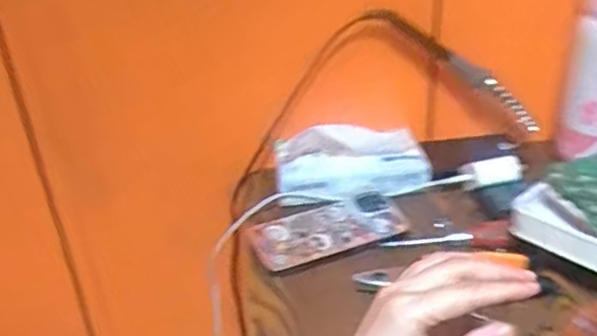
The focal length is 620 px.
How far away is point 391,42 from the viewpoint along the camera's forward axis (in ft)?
2.10

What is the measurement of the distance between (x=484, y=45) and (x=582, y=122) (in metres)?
0.13

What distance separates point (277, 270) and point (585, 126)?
342 mm

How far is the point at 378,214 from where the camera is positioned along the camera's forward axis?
59.3 centimetres

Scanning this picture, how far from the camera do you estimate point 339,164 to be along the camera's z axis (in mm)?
624

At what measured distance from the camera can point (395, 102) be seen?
0.73 meters

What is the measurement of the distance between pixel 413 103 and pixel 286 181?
217 millimetres

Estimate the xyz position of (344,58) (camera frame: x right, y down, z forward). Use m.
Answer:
(0.046, -0.111, 0.623)

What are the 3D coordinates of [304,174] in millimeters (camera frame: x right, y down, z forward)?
(6, 6, 618)

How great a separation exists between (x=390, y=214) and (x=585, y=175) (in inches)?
6.82

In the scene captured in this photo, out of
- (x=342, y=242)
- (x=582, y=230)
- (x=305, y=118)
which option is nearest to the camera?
(x=582, y=230)

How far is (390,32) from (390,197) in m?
0.17

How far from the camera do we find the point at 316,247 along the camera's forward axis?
1.845 feet

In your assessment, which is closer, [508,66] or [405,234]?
[405,234]

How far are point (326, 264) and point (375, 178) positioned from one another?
0.11 meters

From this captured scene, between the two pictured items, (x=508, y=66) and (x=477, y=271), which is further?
(x=508, y=66)

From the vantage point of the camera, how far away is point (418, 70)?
2.297 ft

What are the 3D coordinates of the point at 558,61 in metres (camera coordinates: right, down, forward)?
(0.307, -0.126, 0.730)

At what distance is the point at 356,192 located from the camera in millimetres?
619

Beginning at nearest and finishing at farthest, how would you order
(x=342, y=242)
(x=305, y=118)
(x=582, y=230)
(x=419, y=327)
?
(x=419, y=327)
(x=582, y=230)
(x=342, y=242)
(x=305, y=118)

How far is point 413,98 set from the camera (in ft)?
2.42

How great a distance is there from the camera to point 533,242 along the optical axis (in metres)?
0.49

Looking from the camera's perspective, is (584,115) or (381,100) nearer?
(584,115)
